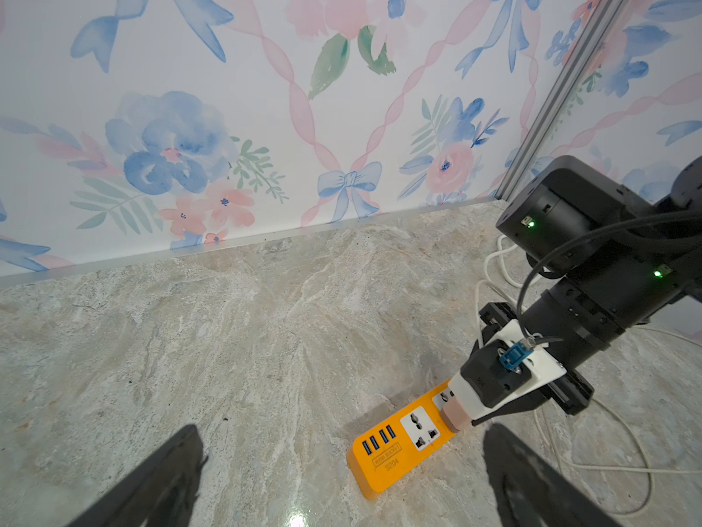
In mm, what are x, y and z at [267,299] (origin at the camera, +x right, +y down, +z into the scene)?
(-126, 51, 441)

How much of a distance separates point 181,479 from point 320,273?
1.376ft

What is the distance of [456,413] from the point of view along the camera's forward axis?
0.31m

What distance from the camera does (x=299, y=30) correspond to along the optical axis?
15.70 inches

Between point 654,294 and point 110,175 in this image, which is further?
point 110,175

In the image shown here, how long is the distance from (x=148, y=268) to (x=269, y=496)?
1.131ft

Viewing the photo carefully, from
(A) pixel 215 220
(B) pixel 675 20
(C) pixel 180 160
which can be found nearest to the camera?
(C) pixel 180 160

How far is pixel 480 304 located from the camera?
20.42 inches

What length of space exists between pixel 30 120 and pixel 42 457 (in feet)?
1.10

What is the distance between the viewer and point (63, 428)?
286mm

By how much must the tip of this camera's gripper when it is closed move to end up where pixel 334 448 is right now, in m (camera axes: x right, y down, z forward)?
(-0.017, 0.137, 0.225)

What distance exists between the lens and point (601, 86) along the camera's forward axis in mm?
641

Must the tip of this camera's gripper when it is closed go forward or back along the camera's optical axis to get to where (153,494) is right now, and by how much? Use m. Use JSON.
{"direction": "back", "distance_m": 0.026}

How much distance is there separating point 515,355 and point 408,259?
35.7cm

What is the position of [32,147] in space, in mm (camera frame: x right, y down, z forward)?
(-375, -128, 340)

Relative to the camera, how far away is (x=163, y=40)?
0.34 m

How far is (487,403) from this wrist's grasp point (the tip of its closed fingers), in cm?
15.4

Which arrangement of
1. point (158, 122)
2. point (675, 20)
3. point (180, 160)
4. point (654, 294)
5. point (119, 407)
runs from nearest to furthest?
point (654, 294)
point (119, 407)
point (158, 122)
point (180, 160)
point (675, 20)

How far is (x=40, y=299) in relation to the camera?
37.3 centimetres

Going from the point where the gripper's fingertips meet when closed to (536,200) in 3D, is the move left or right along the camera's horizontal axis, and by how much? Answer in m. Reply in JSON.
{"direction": "right", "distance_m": 0.144}

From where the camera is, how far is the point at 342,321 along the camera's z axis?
0.44 metres

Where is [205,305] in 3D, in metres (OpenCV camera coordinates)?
(-0.207, 0.057, 0.414)

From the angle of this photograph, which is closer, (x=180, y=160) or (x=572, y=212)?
(x=572, y=212)

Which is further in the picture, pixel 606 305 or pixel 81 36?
pixel 81 36

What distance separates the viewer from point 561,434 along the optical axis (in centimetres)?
38.0

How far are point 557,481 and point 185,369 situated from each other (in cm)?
38.0

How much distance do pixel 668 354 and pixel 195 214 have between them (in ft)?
2.75
